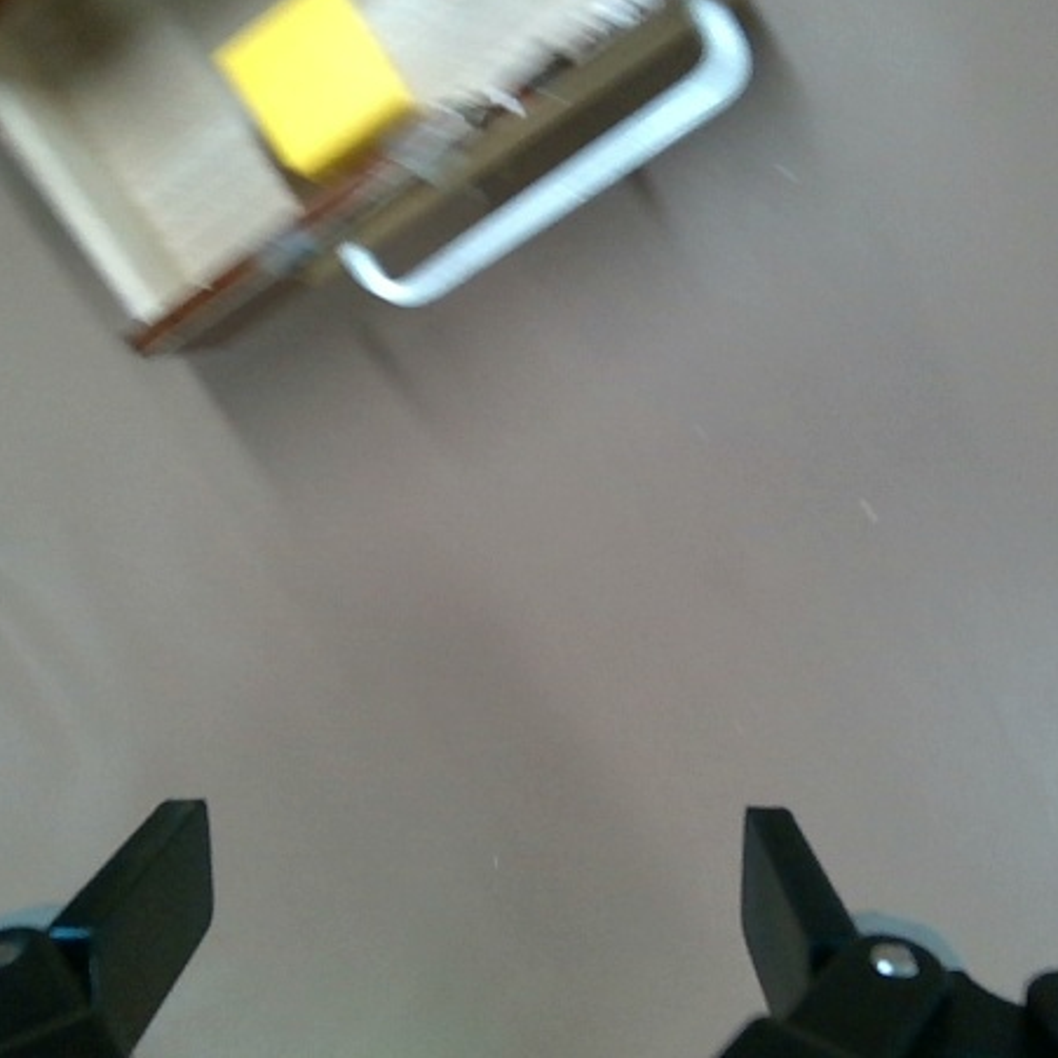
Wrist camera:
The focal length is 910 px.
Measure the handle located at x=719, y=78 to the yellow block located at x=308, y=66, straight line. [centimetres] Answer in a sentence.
From the handle located at x=719, y=78 to the yellow block located at x=308, y=66 it is 14.8 cm.
